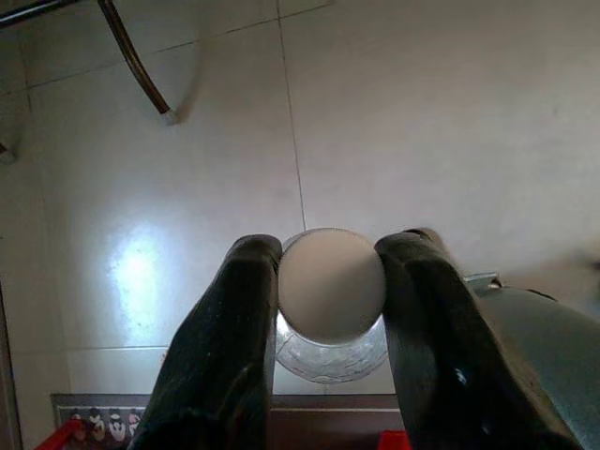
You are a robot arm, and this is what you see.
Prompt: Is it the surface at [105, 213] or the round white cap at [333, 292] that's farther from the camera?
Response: The surface at [105, 213] is further.

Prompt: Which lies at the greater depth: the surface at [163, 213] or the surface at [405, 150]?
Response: the surface at [163, 213]

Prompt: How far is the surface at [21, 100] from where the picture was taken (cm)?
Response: About 87.2 centimetres.

